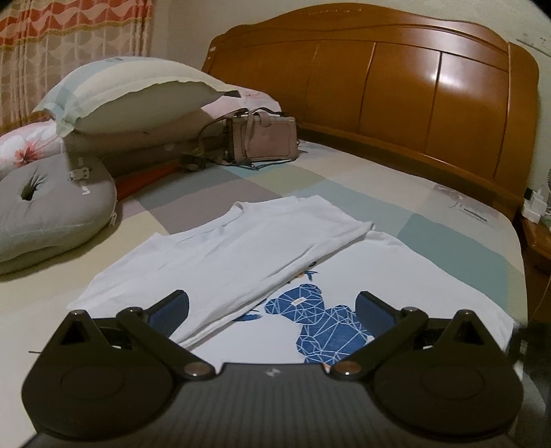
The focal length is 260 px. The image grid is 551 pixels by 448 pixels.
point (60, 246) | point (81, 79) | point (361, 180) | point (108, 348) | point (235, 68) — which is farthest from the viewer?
point (235, 68)

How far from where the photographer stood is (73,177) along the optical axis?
374 mm

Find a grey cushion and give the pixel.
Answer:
(48,210)

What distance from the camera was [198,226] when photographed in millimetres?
398

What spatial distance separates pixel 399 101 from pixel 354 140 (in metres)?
0.224

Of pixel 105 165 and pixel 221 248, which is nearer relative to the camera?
pixel 221 248

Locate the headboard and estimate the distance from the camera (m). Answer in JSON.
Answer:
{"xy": [378, 76], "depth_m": 0.737}

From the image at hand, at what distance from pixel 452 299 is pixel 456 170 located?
55.9 cm

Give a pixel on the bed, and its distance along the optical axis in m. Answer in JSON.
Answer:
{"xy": [430, 221], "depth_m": 0.468}

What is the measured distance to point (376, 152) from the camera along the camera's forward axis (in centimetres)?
80.7

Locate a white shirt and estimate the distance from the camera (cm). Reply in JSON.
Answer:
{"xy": [241, 255], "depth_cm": 33.0}

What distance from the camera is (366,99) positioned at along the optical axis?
2.590ft

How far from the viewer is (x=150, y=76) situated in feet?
1.323

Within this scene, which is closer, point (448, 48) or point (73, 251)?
point (73, 251)

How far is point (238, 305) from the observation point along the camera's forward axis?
25.8cm

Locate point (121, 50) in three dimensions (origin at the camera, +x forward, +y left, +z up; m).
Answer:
(1.474, 1.293, 1.546)

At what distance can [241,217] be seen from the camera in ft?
1.371

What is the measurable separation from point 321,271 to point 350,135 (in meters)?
0.706

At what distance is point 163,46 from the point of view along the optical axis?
1.783m

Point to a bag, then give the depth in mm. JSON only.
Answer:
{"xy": [261, 138], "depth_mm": 687}

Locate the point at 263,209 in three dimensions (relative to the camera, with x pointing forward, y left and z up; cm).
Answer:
(44.1, 1.7, 4.0)

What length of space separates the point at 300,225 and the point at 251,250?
0.095 meters
